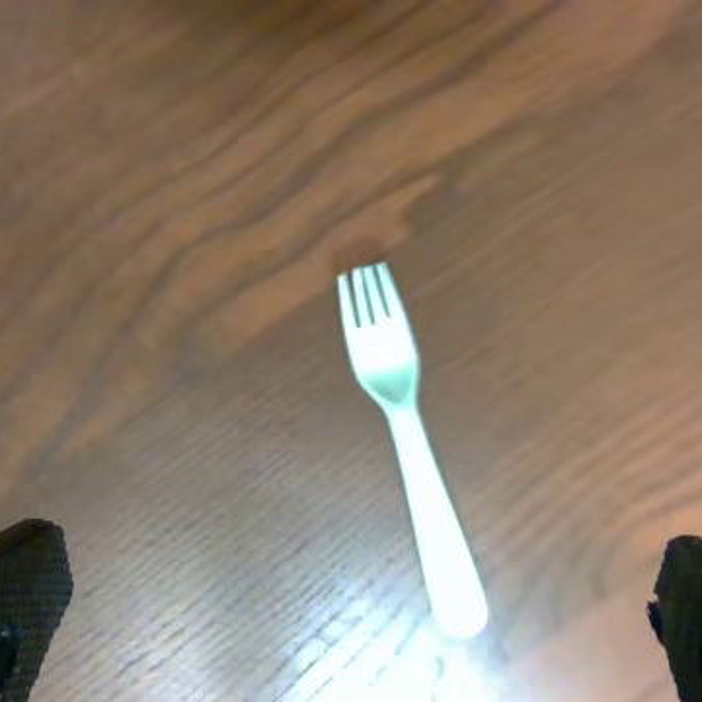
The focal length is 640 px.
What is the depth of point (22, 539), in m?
0.090
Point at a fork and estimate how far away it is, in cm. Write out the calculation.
Location: (383, 350)
Opposite edges: (356, 270), (474, 633)
Size in the image = √((474 − 356)² + (633 − 270)²) = 382 px
True size ≈ 16.1 cm
Distance = focal length × true size / size in the image = 640 × 16.1 / 382 = 27.0 cm
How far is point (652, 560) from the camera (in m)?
0.276
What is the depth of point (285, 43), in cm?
24.3
